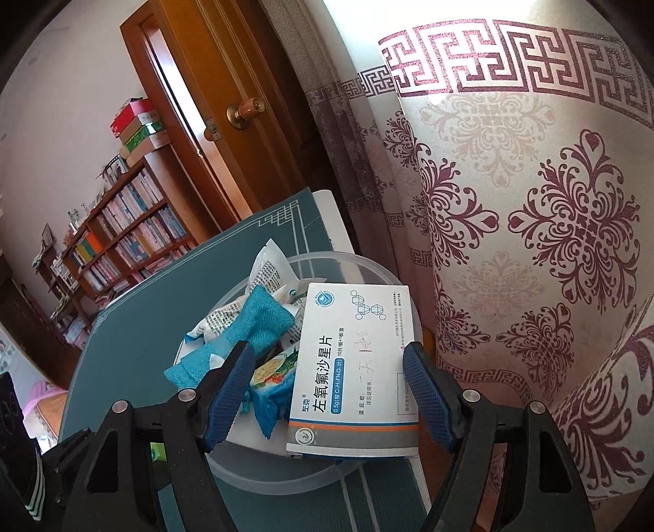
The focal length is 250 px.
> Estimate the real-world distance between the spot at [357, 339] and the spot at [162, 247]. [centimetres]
159.2
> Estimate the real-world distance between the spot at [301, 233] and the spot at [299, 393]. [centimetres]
28.6
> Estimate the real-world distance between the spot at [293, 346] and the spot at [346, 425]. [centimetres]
7.8
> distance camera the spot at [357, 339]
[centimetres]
13.0
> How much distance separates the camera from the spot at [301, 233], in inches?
14.6
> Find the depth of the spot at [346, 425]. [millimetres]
101
